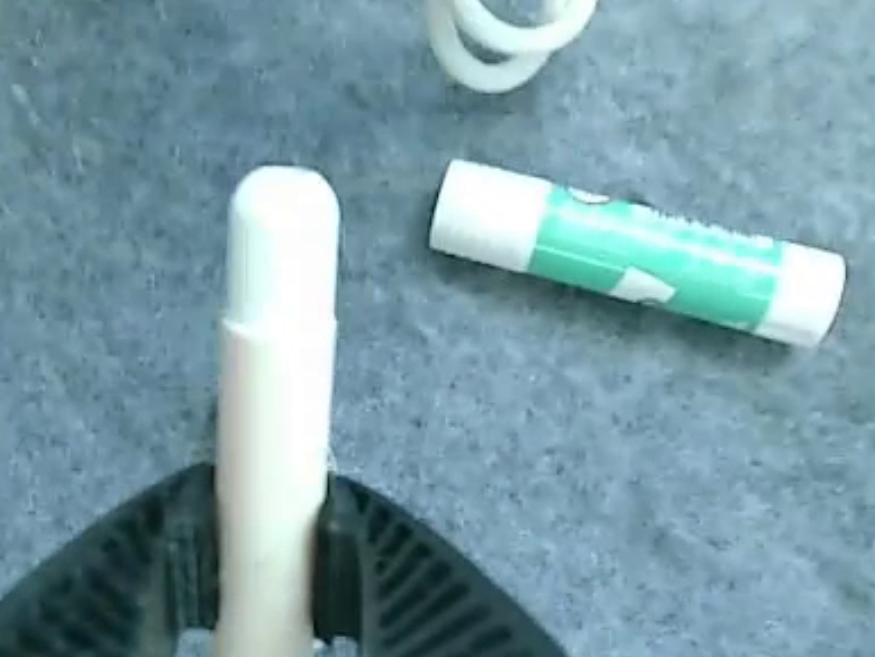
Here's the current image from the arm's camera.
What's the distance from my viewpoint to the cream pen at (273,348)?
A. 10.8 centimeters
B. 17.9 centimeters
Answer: A
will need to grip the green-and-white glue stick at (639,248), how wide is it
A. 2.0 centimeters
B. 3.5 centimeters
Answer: A
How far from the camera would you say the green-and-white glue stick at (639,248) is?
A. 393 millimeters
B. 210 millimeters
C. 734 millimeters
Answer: B
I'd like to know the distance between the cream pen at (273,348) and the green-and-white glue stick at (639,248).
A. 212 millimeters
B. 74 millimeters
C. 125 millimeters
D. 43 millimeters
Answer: C
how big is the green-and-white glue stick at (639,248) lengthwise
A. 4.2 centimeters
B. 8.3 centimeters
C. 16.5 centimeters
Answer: B
